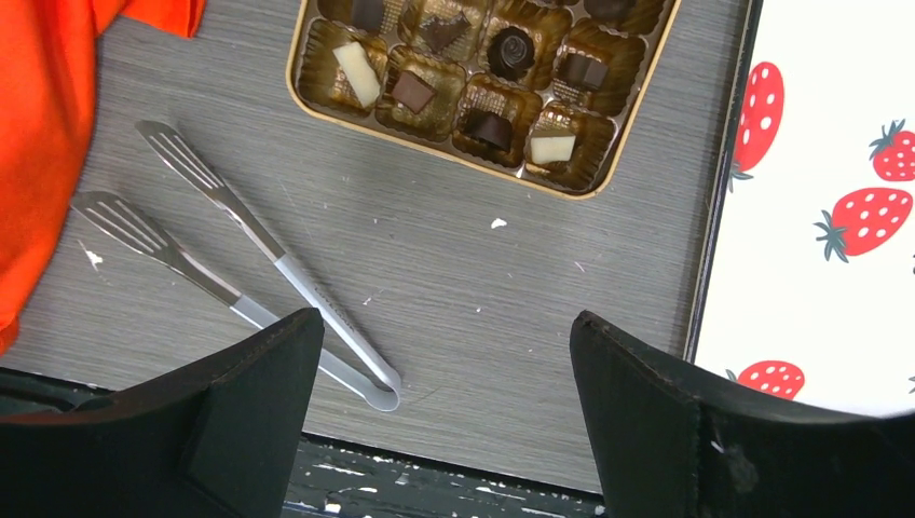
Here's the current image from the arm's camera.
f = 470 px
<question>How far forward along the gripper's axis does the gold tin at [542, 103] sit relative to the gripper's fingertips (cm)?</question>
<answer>16.6 centimetres</answer>
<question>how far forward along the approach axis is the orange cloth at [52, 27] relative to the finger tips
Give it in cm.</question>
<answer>18.8 centimetres</answer>
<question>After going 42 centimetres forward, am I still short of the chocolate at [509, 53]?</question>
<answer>no</answer>
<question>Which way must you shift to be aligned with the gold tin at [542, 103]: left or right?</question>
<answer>right</answer>
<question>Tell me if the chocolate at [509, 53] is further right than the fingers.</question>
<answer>yes</answer>
